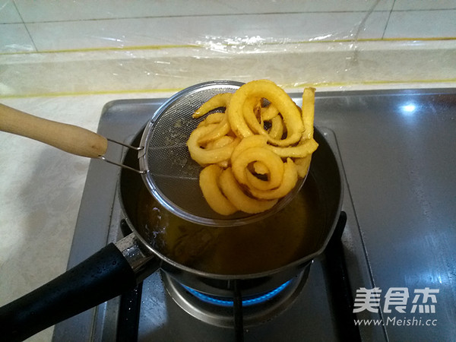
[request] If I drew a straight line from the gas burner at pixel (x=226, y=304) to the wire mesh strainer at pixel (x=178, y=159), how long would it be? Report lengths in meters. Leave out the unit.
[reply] 0.133
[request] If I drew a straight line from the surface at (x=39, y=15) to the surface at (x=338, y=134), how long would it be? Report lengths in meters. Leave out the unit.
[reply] 0.347
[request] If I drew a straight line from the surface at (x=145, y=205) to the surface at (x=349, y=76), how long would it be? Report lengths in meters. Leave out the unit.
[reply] 0.295
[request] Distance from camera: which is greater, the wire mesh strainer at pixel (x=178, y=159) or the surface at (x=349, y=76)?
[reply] surface at (x=349, y=76)
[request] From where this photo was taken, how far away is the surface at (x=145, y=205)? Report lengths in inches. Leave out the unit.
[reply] 17.1
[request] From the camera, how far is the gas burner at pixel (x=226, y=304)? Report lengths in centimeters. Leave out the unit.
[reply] 40.1
